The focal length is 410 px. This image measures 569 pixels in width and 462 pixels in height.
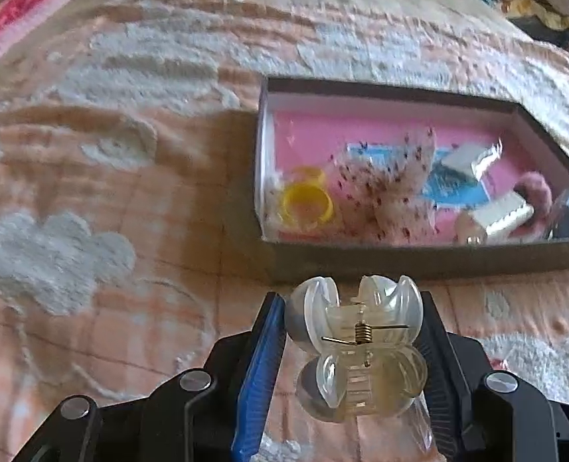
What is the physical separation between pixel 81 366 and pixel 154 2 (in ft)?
2.252

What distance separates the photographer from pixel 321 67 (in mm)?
500

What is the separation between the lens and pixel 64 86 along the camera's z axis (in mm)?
431

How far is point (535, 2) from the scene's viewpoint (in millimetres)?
1313

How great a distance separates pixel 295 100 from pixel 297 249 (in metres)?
0.221

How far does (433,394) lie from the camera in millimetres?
83

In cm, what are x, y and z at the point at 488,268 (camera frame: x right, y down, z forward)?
(14.4, 2.8, 26.5)

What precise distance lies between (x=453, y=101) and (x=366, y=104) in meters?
0.102

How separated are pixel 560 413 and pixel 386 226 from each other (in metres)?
0.204

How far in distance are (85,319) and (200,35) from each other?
45.7 centimetres

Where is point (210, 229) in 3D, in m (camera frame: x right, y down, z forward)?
(-0.053, -0.001, 0.290)

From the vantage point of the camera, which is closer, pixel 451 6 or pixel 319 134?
pixel 319 134

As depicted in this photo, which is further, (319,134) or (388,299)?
(319,134)

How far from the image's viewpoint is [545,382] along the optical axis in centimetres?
22.0

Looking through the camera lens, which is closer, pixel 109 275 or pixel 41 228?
pixel 109 275

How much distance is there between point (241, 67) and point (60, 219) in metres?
0.290

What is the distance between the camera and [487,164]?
0.347 meters

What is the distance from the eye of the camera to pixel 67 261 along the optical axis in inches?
10.16

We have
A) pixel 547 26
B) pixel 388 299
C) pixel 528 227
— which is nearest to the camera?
pixel 388 299

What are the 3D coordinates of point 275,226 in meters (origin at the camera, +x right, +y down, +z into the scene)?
(-0.006, -0.003, 0.271)

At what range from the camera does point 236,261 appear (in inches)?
10.72

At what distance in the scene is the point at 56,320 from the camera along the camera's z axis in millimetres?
225

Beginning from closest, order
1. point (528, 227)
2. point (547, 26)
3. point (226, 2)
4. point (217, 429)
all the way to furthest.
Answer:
point (217, 429), point (528, 227), point (226, 2), point (547, 26)
